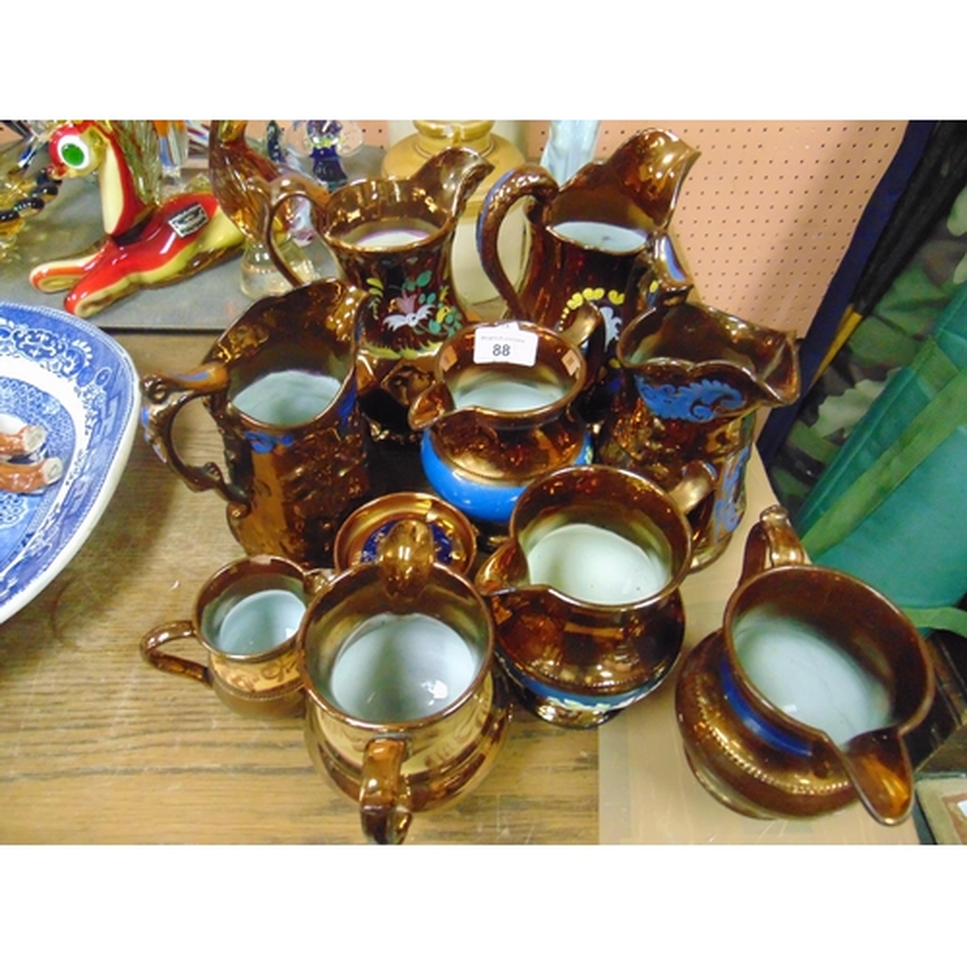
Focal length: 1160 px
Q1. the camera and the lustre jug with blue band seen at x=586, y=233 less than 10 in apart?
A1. no

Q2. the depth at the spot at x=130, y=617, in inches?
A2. about 25.7 in

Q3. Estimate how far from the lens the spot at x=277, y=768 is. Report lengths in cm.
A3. about 59.1 cm

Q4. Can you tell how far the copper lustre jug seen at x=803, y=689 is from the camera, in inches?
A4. about 21.8 in

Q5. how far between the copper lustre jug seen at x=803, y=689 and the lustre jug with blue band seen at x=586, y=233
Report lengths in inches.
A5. about 12.1 in

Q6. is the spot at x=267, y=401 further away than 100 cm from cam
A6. no

